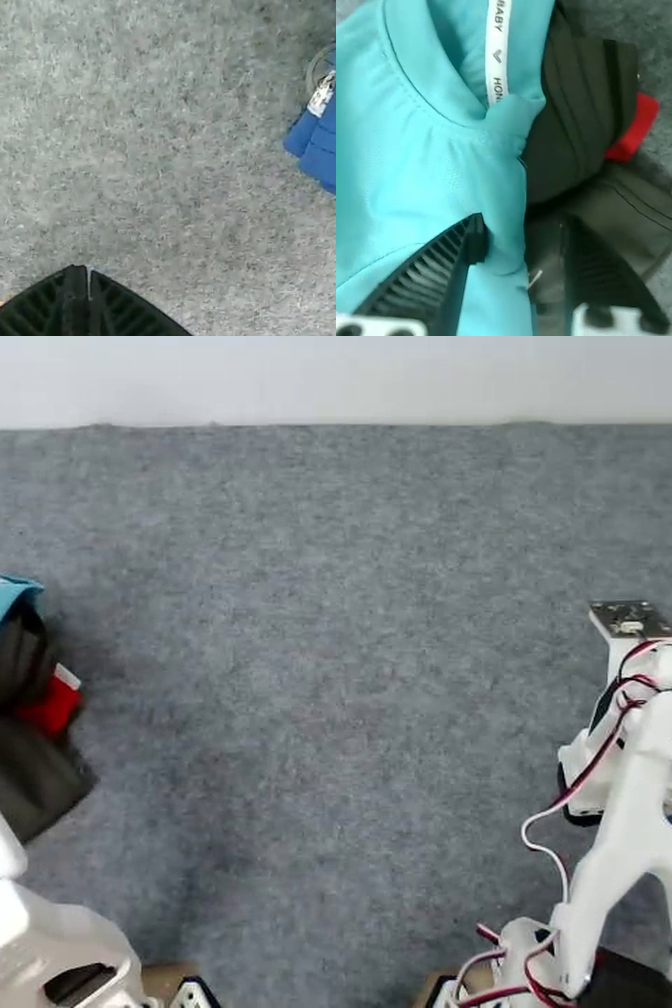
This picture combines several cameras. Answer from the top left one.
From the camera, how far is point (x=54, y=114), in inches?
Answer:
7.5 inches.
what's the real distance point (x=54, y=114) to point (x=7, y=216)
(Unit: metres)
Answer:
0.051 metres.
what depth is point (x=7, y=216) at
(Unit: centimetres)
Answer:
20.8 centimetres.
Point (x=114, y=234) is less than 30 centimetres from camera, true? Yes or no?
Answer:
Yes.
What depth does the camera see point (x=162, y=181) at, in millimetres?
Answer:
203 millimetres.
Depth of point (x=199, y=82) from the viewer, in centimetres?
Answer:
18.6 centimetres.
